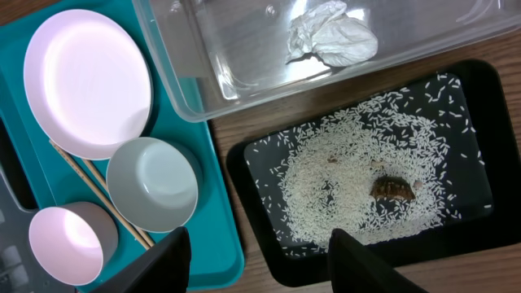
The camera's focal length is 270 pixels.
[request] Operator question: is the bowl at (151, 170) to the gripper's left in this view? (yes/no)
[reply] Yes.
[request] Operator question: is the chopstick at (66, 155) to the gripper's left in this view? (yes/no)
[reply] Yes.
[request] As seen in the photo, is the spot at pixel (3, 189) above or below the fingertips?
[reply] Above.
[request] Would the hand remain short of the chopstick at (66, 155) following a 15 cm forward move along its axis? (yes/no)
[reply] Yes.
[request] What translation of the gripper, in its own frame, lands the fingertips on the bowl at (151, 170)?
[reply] Left: 14.7 cm, down: 10.8 cm and forward: 23.8 cm.
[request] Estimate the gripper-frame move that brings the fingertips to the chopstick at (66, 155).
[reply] Left: 27.8 cm, down: 9.9 cm and forward: 26.3 cm.
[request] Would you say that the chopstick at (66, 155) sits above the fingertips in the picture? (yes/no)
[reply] Yes.
